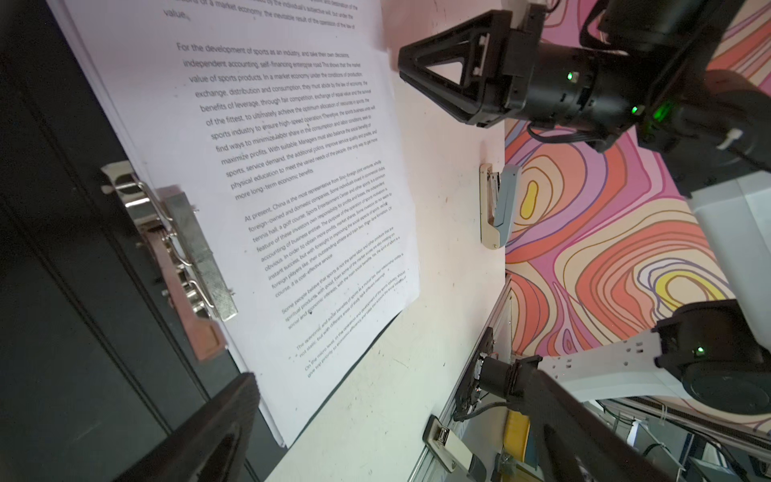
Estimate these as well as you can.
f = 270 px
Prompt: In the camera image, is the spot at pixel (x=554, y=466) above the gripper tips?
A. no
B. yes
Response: A. no

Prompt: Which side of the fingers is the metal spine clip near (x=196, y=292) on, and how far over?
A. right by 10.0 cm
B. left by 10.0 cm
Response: B. left by 10.0 cm

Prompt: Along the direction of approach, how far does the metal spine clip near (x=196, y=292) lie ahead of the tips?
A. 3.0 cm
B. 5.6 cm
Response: B. 5.6 cm

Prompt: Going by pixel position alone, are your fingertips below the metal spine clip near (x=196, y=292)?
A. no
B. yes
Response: B. yes

